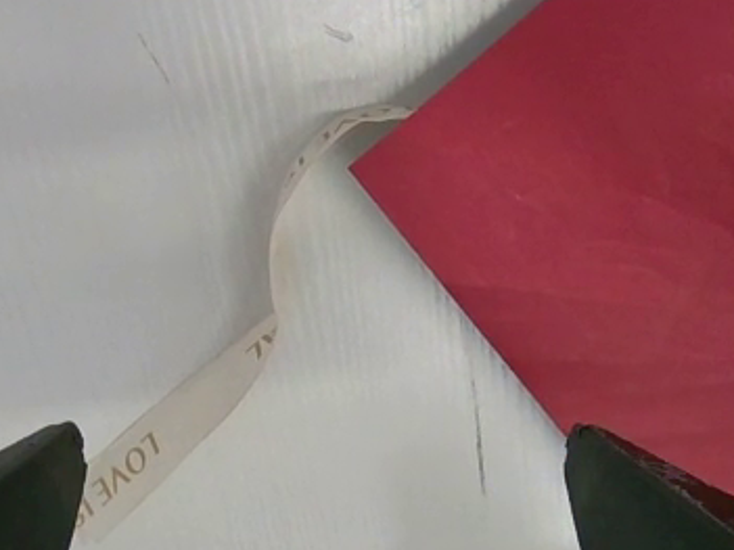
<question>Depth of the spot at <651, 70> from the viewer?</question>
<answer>0.266 m</answer>
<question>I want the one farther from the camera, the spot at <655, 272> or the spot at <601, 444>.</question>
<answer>The spot at <655, 272></answer>
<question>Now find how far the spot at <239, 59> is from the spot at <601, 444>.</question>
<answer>0.179 m</answer>
